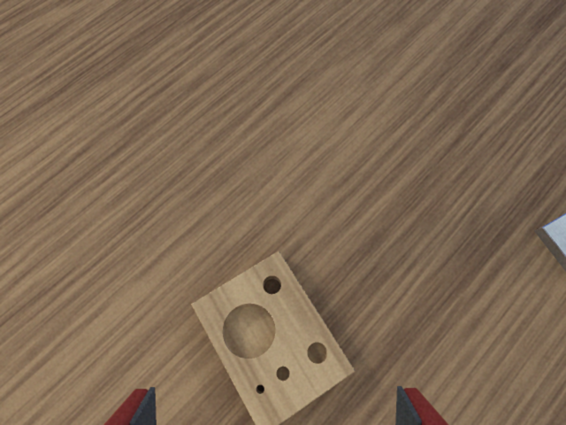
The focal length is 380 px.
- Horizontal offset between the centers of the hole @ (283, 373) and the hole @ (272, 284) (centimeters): 4.8 centimeters
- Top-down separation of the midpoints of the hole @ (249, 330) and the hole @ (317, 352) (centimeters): 3.9 centimeters
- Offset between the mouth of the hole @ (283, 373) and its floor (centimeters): 0.6 centimeters
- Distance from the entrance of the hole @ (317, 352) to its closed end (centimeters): 0.6 centimeters
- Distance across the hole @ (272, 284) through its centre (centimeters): 1.1 centimeters
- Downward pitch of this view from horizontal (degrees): 71°
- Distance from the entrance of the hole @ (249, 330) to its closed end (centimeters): 0.8 centimeters
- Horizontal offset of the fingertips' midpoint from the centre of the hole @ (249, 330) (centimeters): 3.2 centimeters
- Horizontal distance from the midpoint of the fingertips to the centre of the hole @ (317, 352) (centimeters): 2.7 centimeters
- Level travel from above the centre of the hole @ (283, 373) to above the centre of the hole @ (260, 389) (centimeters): 1.4 centimeters
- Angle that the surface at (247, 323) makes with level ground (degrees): 0°
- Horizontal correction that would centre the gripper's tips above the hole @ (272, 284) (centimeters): 5.3 centimeters
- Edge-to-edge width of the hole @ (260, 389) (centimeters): 0.5 centimeters
